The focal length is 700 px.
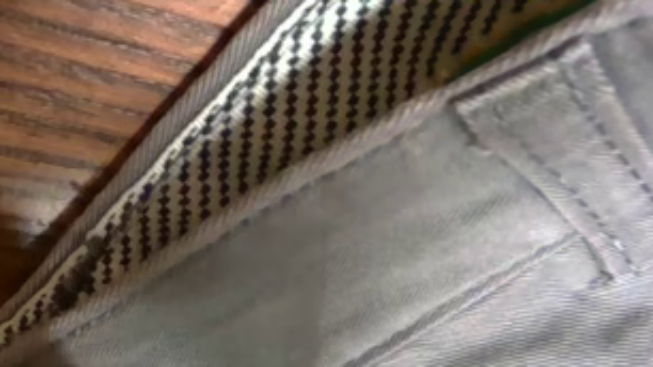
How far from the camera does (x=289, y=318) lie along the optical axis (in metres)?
0.10

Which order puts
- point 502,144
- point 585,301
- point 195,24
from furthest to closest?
point 585,301
point 502,144
point 195,24

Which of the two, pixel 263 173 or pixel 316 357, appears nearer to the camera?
pixel 263 173

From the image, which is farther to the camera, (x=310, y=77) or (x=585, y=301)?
(x=585, y=301)

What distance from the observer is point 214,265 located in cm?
8.5

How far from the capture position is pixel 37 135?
6.6 centimetres

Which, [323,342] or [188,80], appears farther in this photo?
[323,342]

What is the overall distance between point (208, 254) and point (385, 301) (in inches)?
1.12

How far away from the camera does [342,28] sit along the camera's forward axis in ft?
0.23

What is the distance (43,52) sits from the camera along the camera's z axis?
6.2cm

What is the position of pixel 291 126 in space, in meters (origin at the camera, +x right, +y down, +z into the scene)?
(-0.004, -0.006, 0.076)

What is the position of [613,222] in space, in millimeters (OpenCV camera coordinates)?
(39, 5, 105)

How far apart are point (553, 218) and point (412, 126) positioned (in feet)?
0.10

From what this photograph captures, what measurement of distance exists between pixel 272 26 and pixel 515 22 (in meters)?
0.03

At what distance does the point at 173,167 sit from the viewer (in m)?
0.07

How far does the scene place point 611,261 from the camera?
0.11 m

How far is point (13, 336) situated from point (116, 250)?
0.02 m

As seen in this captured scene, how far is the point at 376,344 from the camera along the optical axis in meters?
0.10

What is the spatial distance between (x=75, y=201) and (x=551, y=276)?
0.07 metres

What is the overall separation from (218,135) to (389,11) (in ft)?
0.07

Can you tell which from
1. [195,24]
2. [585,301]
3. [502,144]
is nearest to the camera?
[195,24]

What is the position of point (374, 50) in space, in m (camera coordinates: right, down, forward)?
(0.005, -0.014, 0.075)

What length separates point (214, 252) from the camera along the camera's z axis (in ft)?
0.27
